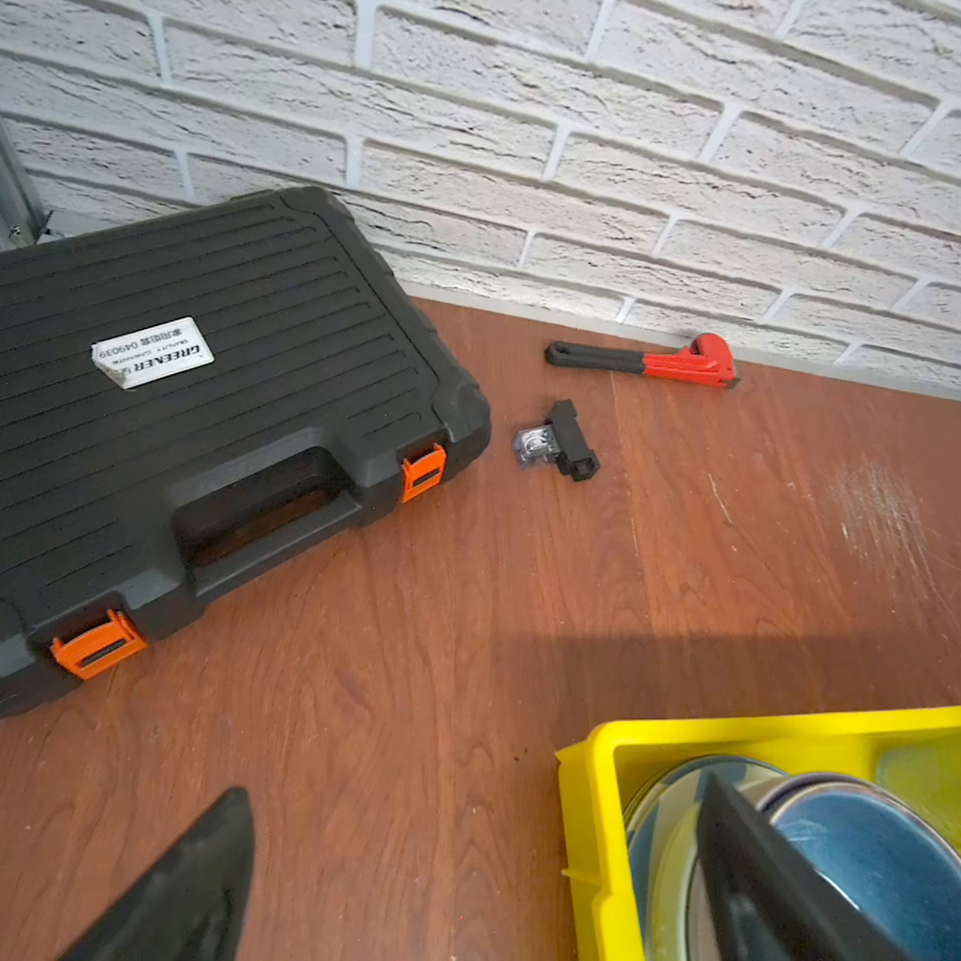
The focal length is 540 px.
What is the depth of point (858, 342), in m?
0.684
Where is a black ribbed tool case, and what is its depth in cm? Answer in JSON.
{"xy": [68, 505], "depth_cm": 31.1}
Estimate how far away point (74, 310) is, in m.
0.367
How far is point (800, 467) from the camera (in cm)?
58.7
